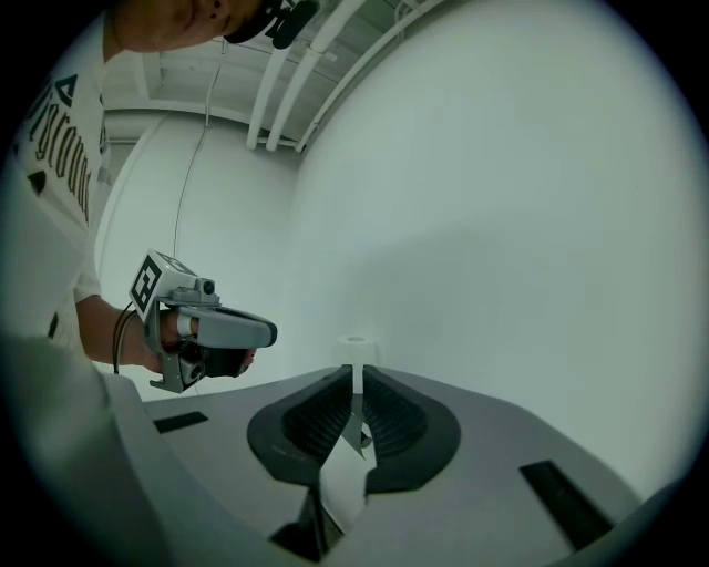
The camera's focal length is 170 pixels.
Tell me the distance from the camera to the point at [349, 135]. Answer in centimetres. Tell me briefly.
65 cm, roughly.

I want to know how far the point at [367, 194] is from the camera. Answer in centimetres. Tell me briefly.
It's roughly 49 cm from the lens.

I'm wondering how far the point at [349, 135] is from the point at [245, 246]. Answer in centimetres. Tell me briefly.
107 cm

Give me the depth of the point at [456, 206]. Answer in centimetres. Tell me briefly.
It's roughly 26 cm from the lens.

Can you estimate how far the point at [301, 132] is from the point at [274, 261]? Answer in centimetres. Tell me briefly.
128 cm or so.

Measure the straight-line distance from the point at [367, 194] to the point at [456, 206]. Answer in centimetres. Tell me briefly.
30 cm or so.

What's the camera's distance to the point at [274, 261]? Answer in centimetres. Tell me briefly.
130 cm or so.

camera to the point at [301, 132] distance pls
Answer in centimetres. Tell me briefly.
I'd estimate 123 cm.

